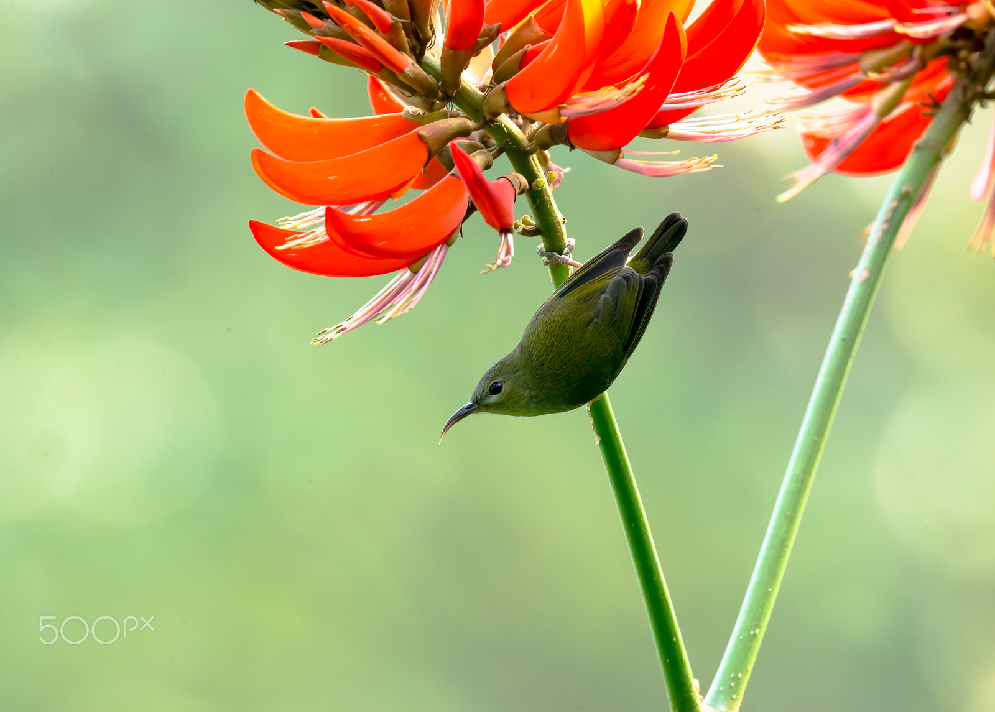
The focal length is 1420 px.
Query: What is the depth value of the pale pink stamen seen at (389,298)? Use a full sentence.
Result: The camera depth at the pale pink stamen seen at (389,298) is 0.395 metres.
Query: What is the depth value of the small green bird? Use a full sentence.
Result: The camera depth at the small green bird is 0.469 metres.
Query: What is the depth value of the curved orange petal seen at (346,173)? Use a full sentence.
Result: The camera depth at the curved orange petal seen at (346,173) is 0.374 metres.
Query: Find the true width of the small green bird. Use a full sentence.
Result: Measured across, the small green bird comes to 0.033 metres.
